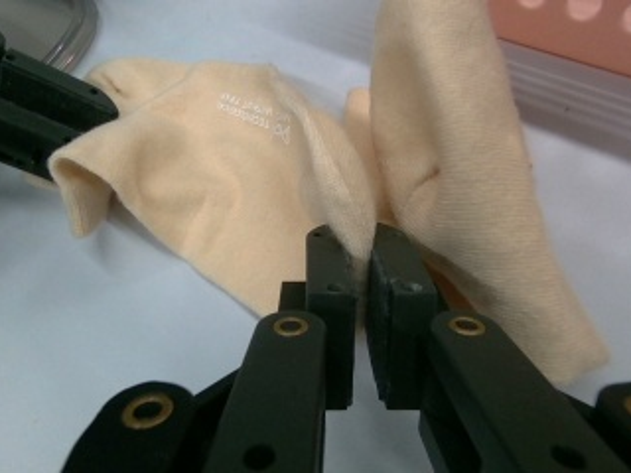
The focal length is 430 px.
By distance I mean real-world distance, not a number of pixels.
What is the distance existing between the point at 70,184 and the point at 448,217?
11.2 cm

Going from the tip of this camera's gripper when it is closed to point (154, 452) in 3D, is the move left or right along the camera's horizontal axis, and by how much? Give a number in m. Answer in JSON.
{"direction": "left", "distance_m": 0.028}

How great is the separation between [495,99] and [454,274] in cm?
3.5

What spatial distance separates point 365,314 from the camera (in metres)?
0.094

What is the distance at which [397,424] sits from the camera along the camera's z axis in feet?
0.361

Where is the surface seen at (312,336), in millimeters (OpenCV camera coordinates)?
(0, 15, 66)

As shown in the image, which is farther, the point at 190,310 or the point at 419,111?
the point at 190,310

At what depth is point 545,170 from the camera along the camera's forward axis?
0.128 meters

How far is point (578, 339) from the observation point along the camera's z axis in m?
0.079

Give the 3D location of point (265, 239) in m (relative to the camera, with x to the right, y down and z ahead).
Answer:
(-0.015, 0.001, 0.126)

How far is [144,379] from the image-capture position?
0.132 metres

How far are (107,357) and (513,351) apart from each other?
0.408 feet

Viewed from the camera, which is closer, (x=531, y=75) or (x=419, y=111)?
(x=419, y=111)

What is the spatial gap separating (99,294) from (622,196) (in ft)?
0.548

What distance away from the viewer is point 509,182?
74mm

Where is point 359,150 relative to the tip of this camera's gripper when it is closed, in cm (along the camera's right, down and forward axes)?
(0.3, -3.0, 0.5)

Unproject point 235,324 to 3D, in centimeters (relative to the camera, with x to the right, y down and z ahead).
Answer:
(-2.4, 2.6, 12.8)

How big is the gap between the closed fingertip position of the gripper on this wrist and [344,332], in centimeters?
3.8

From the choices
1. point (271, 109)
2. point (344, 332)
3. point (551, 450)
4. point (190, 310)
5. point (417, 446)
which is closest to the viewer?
point (551, 450)

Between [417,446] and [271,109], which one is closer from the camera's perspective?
[417,446]

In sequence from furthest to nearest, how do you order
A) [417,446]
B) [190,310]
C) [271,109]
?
1. [271,109]
2. [190,310]
3. [417,446]

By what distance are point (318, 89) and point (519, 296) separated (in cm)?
11.3

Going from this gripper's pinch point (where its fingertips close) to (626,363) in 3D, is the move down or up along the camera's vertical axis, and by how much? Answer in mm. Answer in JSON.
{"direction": "down", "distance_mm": 25}

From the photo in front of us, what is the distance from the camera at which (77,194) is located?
5.31 inches

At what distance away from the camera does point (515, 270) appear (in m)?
0.078

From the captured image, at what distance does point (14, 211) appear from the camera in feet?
0.576

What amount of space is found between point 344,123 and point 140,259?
84 mm
